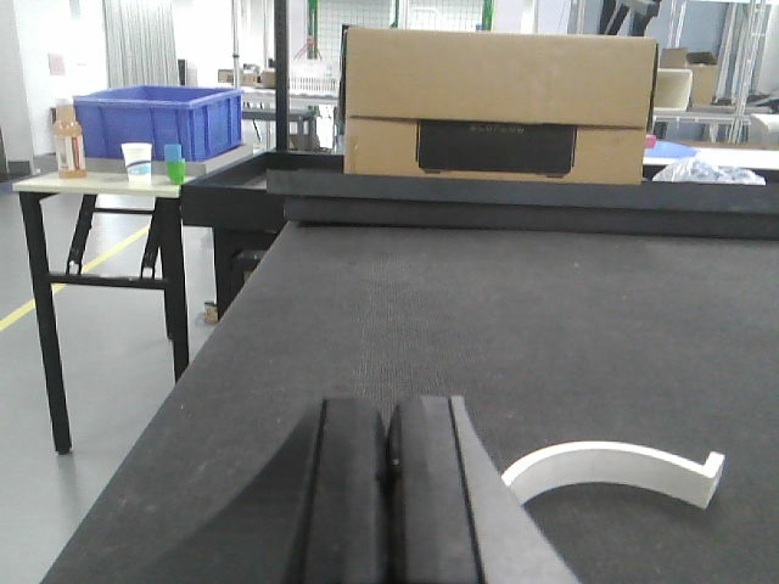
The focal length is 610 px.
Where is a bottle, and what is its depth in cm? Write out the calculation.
Pixel: (68, 134)
Endpoints: (65, 99), (72, 177)
Span in pixels = √((72 - 65)² + (177 - 99)²) = 78 px
True span ≈ 17.7 cm
Depth = focal length · true span / span in pixels = 610 · 17.7 / 78 = 138.4 cm
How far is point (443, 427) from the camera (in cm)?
10.0
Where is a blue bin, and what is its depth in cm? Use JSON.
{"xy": [199, 118], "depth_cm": 146.7}
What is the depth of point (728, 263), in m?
0.80
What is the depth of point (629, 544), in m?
0.32
